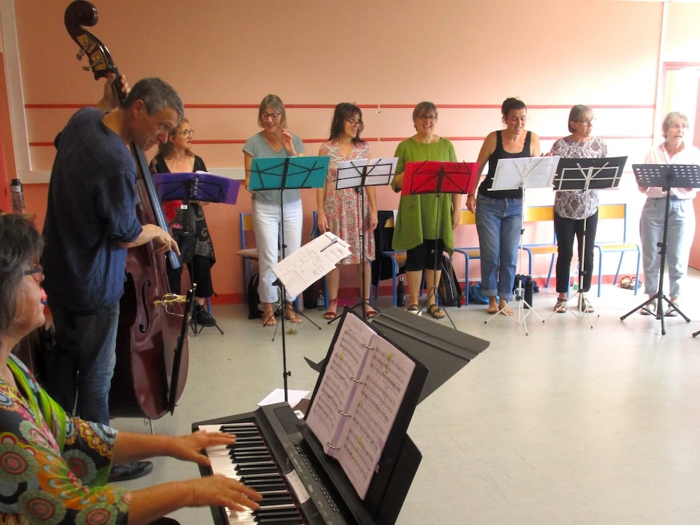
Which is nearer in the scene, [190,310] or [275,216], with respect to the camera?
[190,310]

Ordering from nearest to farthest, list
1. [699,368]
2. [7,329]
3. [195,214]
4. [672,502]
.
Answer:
[7,329]
[672,502]
[699,368]
[195,214]

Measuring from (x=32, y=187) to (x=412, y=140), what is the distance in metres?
2.99

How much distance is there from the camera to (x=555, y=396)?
3081 millimetres

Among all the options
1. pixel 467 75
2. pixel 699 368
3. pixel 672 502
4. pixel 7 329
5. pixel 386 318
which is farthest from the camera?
pixel 467 75

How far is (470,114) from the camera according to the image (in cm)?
523

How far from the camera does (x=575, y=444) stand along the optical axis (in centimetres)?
257

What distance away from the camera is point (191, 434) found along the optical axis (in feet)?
4.56

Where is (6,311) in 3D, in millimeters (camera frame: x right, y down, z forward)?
(-579, 83, 1024)

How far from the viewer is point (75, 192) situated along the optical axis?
195 centimetres

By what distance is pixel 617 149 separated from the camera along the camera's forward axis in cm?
544

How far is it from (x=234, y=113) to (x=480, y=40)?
7.26 ft

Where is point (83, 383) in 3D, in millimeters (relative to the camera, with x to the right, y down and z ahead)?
(-940, 429, 2138)

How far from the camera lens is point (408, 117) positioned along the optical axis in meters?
5.15

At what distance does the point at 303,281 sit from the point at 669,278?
12.3 feet

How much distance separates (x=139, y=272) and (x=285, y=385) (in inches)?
28.0

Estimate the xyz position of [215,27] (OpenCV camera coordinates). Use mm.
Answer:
(-1073, -1883, 4797)

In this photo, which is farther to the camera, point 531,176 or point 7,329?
point 531,176

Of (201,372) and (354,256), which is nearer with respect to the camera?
(201,372)

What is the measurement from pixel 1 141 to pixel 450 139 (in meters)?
3.58

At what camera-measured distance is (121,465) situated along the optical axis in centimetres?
242

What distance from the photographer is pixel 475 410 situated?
294 cm

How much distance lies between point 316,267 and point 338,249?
0.43 ft
